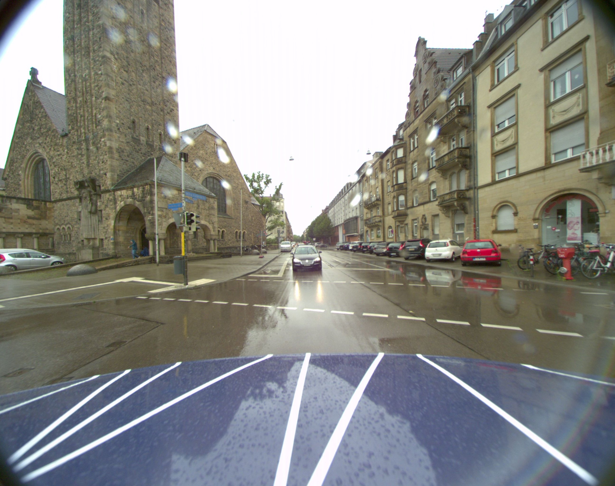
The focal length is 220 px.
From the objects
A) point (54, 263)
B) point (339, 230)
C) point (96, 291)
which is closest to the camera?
point (96, 291)

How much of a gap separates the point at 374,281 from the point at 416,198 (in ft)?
74.7

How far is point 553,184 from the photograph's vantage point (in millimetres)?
12601

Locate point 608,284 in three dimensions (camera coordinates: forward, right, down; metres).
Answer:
(7.13, 9.88, 1.28)

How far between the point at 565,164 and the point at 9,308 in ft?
82.9

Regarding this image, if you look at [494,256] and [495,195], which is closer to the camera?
[494,256]

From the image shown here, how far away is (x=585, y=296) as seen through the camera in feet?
20.0

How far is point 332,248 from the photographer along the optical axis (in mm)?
50446

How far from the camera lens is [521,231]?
14.5 meters

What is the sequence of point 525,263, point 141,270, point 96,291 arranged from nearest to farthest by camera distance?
1. point 96,291
2. point 525,263
3. point 141,270

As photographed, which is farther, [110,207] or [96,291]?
[110,207]

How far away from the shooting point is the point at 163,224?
18.3m

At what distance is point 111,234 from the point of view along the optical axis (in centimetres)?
1965

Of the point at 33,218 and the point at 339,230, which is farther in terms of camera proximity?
the point at 339,230

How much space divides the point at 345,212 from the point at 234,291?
60698 mm

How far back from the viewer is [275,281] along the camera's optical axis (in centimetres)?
1033

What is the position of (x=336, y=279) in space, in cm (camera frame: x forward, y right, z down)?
(987, 125, 158)

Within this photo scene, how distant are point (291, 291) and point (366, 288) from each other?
2728 mm

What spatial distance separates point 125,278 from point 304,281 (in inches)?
399

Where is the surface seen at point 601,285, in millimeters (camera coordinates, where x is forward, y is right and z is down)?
(7149, 9688, 1334)

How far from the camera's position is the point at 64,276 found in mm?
13373

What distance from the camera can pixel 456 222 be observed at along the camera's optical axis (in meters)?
20.7

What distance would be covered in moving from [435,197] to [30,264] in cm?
3791
